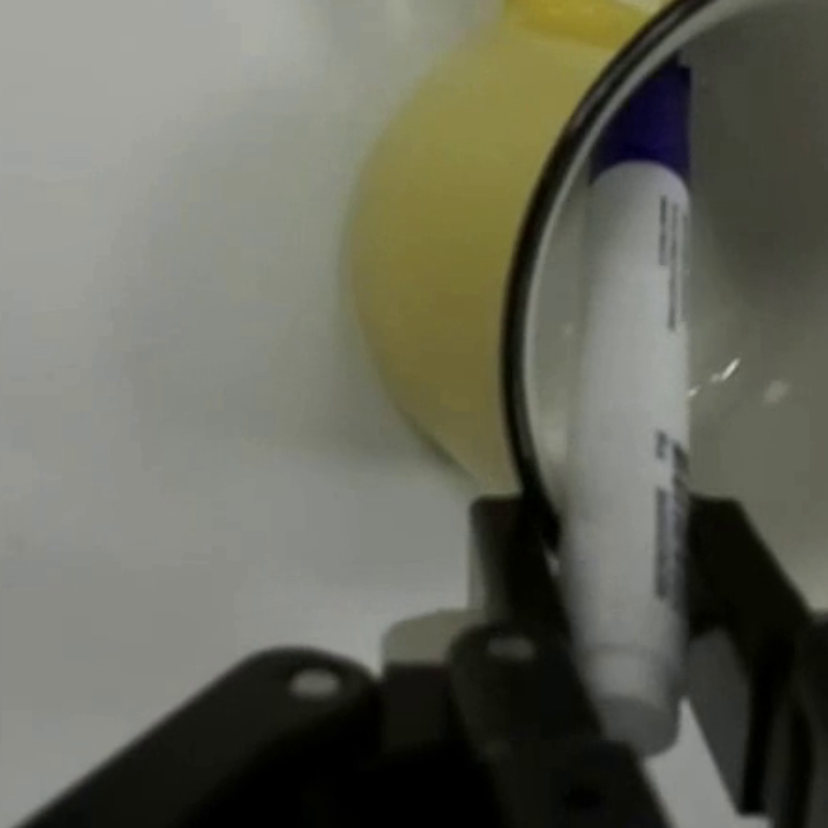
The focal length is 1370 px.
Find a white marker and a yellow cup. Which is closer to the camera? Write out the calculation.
White marker: at (623, 526), depth ≈ 14.9 cm
Yellow cup: at (447, 176), depth ≈ 22.9 cm
Compare the depths: 14.9 < 22.9
Closer to the camera: white marker
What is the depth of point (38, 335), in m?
0.238
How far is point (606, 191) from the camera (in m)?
0.176
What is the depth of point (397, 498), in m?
0.261
